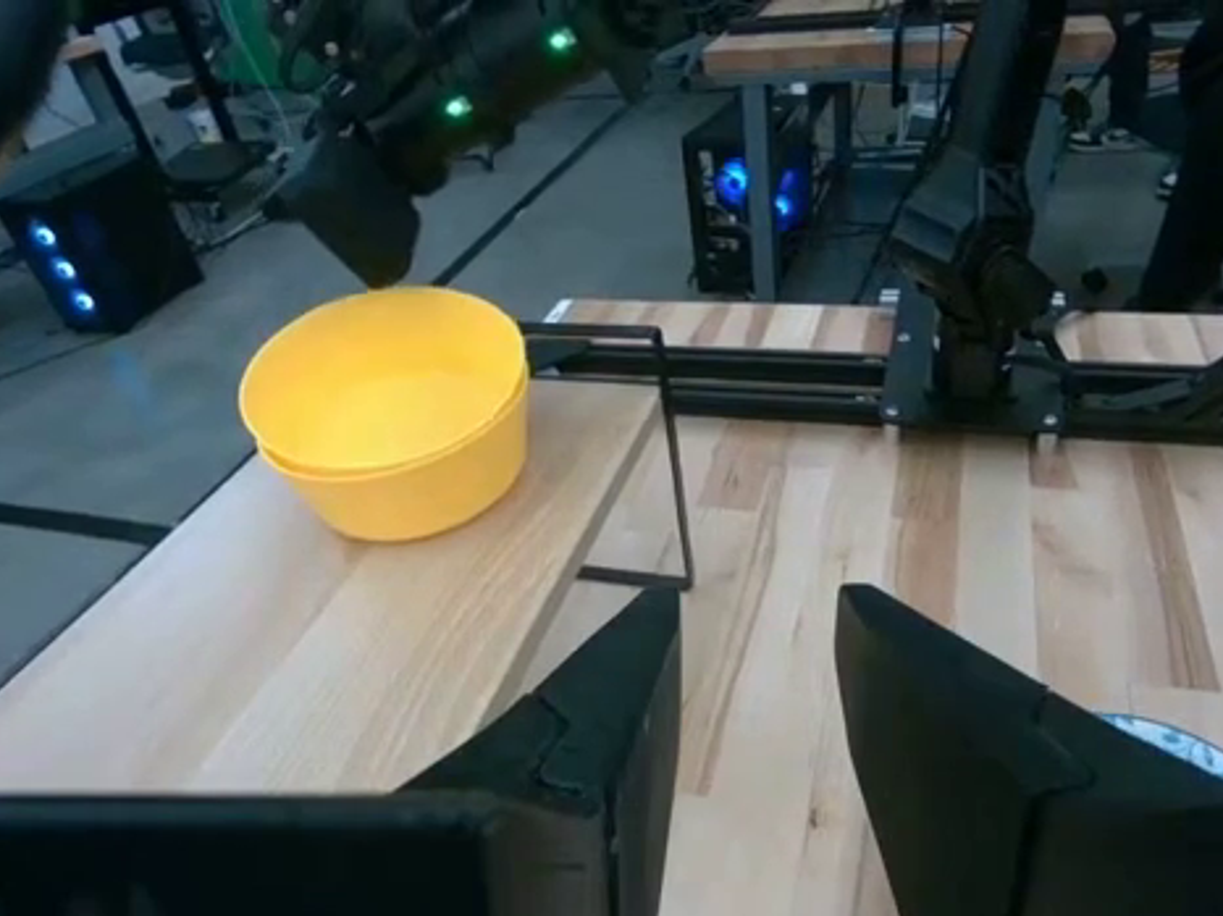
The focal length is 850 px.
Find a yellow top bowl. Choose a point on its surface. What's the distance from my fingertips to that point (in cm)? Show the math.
Where the fingertips would meet: pixel (766, 629), depth ~ 11.0 cm
Yellow top bowl: pixel (387, 376), depth ~ 39.0 cm
Ahead = object depth - fingertip depth = 39.0 - 11.0 = 28.0 cm
Right of the fingertips ~ -14.8 cm
Down from the fingertips ~ -6.7 cm
Straight-line distance = sqrt(ahead**2 + right**2 + down**2) = sqrt(28.0**2 + (-14.8)**2 + (-6.7)**2) = 32.4 cm
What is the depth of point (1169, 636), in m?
0.46
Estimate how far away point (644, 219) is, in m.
3.29
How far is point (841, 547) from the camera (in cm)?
54.3
